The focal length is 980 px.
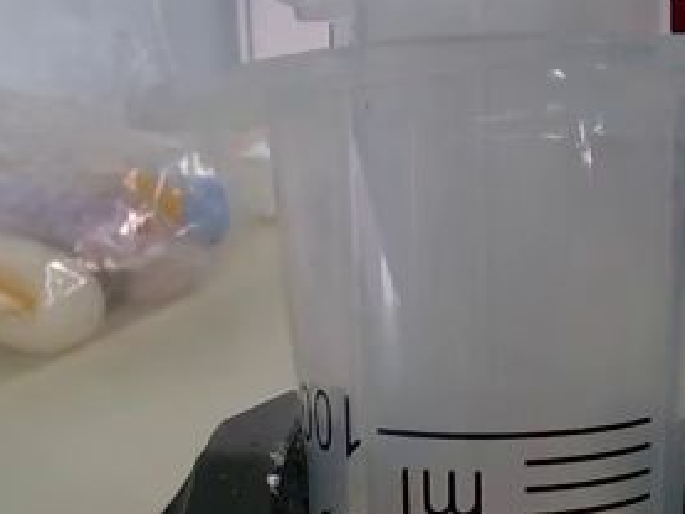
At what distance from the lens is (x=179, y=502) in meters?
0.077

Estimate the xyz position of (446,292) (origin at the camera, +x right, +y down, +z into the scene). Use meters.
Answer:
(0.008, 0.003, 0.075)

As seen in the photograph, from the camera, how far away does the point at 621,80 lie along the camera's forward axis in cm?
7.5

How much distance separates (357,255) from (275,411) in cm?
2.0

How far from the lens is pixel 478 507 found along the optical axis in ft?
0.246

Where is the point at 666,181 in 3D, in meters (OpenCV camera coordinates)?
(0.026, -0.006, 0.078)

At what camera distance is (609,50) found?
0.075 meters

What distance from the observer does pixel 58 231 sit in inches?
17.00

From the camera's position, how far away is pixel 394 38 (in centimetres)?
7.8

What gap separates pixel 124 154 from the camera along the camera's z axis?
483 mm

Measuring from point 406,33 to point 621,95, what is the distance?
0.017 m

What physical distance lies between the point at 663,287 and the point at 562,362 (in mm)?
11

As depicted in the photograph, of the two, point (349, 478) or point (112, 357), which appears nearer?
point (349, 478)

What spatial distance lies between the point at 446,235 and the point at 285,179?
0.055 feet

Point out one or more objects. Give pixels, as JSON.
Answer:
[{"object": "large clear plastic syringe", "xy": [500, 497]}]

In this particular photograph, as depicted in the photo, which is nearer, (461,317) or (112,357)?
(461,317)

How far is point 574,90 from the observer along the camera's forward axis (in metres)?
0.074
